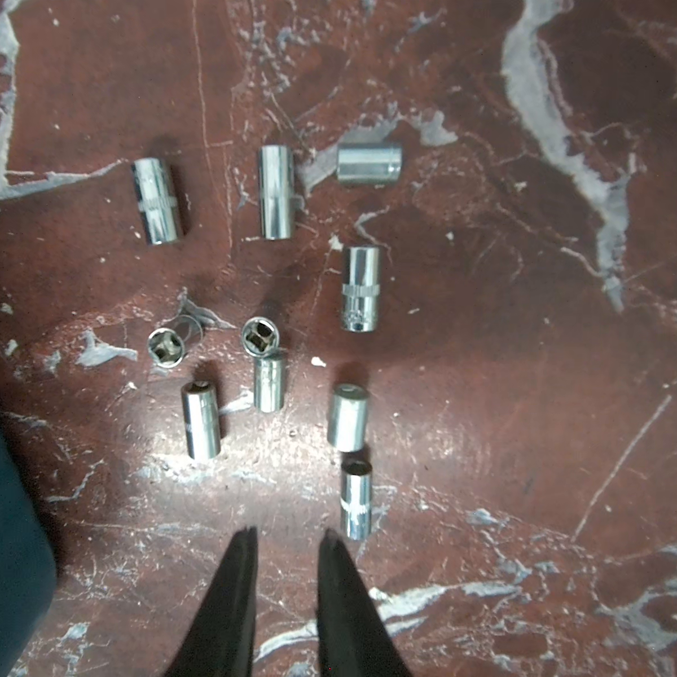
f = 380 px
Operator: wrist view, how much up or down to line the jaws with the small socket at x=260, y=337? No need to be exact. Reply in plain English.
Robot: In the gripper's frame, the small socket at x=260, y=337 sits relative to its pointing line, up or down, at 0.03 metres up.
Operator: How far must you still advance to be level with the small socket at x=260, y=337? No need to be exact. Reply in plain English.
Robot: Moving straight along its axis, the tool tip reaches the level of the small socket at x=260, y=337 after 0.05 metres.
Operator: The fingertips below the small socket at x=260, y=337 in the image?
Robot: Yes.
